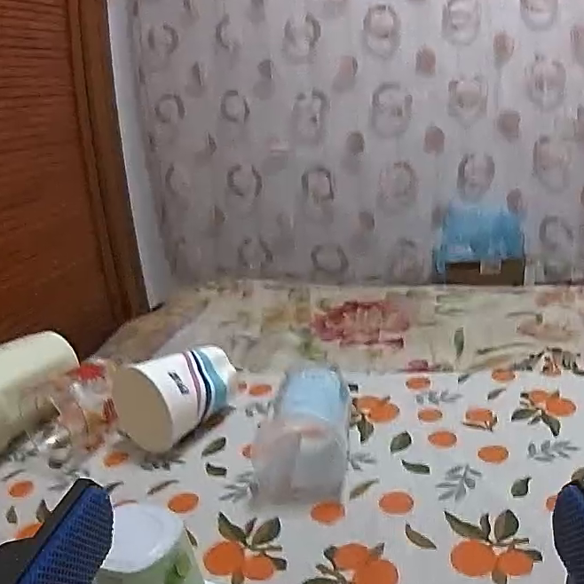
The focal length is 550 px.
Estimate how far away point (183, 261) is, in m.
2.445
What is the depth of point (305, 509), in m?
0.322
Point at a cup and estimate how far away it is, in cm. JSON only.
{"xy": [165, 398], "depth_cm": 37.0}
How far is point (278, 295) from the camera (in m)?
1.571
